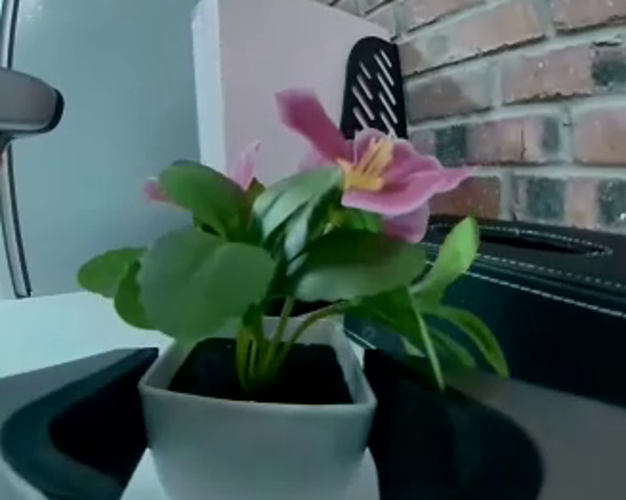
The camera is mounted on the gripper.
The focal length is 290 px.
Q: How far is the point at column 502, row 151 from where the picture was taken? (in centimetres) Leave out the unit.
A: 27.1
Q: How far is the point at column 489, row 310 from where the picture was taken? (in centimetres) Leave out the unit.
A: 13.2
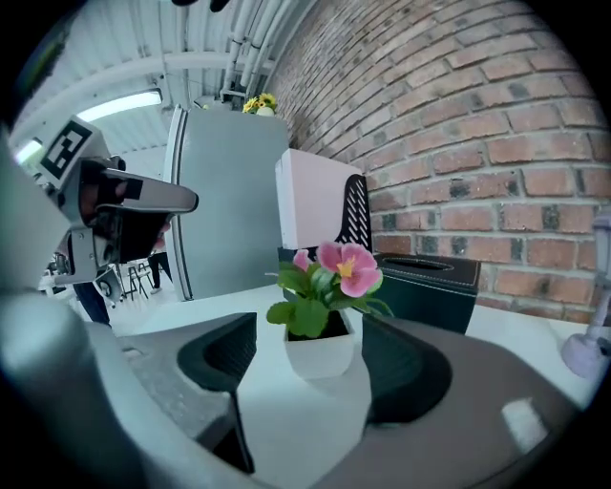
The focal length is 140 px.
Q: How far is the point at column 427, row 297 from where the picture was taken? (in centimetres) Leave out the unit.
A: 13.4
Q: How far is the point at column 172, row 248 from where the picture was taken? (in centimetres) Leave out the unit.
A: 41.8
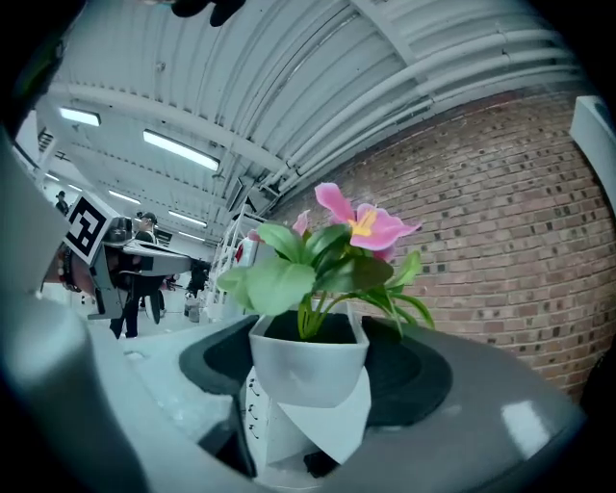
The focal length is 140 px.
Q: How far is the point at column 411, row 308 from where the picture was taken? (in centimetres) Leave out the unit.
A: 65.9
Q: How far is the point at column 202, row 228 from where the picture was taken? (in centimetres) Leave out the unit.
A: 455.1
